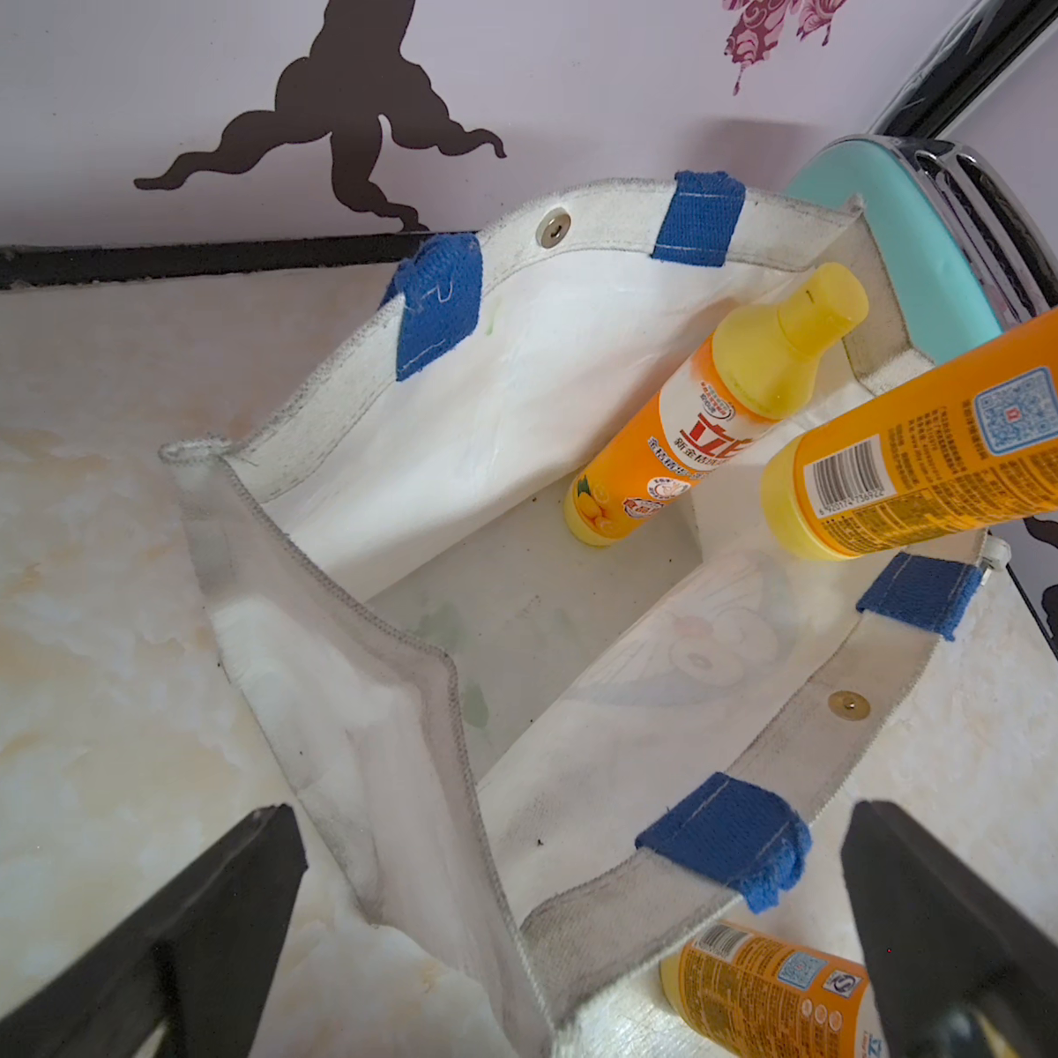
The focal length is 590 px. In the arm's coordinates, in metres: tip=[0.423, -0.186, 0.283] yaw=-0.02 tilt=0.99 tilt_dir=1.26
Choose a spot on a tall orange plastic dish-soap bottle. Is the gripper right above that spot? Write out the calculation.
Tall orange plastic dish-soap bottle: at (741, 383)
Spot straight below the gripper: (371, 826)
Error right in the image ≈ 0.120 m
Error up in the image ≈ 0.172 m
Image right, in the arm's axes = (cos(yaw), sin(yaw)) = (cos(-0.02), sin(-0.02)) = (1.000, -0.020)
Image up, in the arm's axes = (-sin(yaw), cos(yaw)) = (0.020, 1.000)
Move = error right × image right + error up × image up = 0.120 × (1.000, -0.020) + 0.172 × (0.020, 1.000) = (0.123, 0.170) m
New position = tip + move = (0.423, -0.186) + (0.123, 0.170) = (0.546, -0.016) m
Distance to move = √(0.123² + 0.170²) = 0.210 m
Lined up (within 0.02 m)? 0.210 ≥ 0.02, so no
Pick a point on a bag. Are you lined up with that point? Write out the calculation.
Bag: at (681, 655)
Spot straight below the gripper: (371, 826)
Error right in the image ≈ 0.103 m
Error up in the image ≈ 0.062 m
Image right, in the arm's axes = (cos(yaw), sin(yaw)) = (cos(-0.02), sin(-0.02)) = (1.000, -0.020)
Image up, in the arm's axes = (-sin(yaw), cos(yaw)) = (0.020, 1.000)
Move = error right × image right + error up × image up = 0.103 × (1.000, -0.020) + 0.062 × (0.020, 1.000) = (0.104, 0.060) m
New position = tip + move = (0.423, -0.186) + (0.104, 0.060) = (0.527, -0.126) m
Distance to move = √(0.104² + 0.060²) = 0.120 m
Lined up (within 0.02 m)? 0.120 ≥ 0.02, so no
